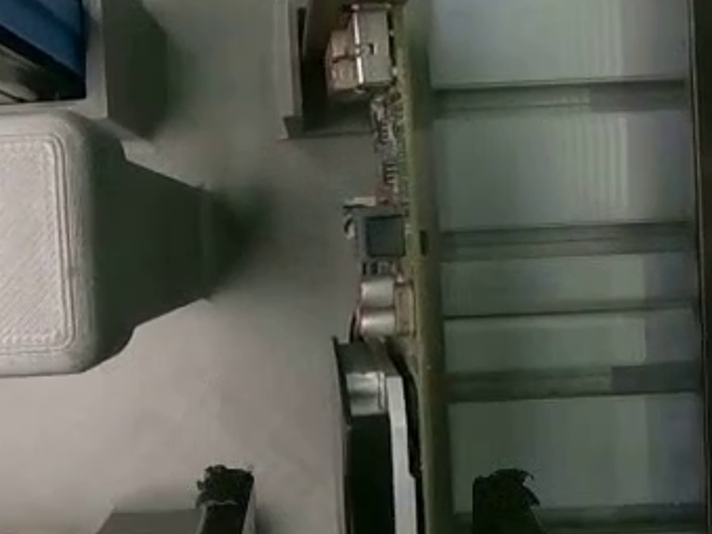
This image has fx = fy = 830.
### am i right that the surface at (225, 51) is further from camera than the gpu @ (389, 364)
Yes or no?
yes

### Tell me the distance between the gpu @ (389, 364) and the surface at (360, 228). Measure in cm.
Best guess: 2.7 cm.

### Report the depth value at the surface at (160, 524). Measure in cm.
Maybe 21.5 cm.

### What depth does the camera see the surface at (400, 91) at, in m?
0.145 m or so.

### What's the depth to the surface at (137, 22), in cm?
20.9 cm or so.

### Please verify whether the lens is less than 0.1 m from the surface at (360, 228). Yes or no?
no

